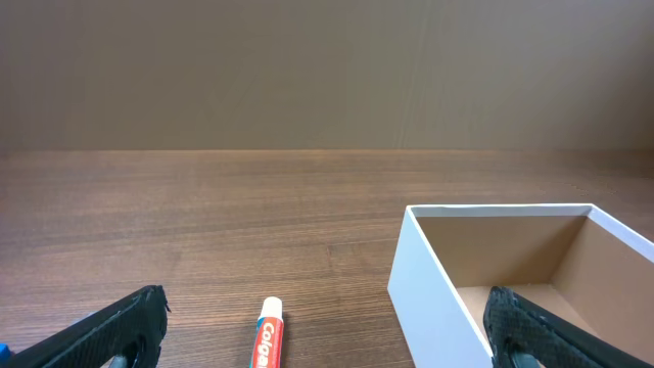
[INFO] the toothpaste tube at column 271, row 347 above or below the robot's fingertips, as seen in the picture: below
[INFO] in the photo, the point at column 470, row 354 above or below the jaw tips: below
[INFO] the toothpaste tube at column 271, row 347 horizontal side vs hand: left
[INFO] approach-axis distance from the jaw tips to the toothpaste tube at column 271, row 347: 3.9 inches
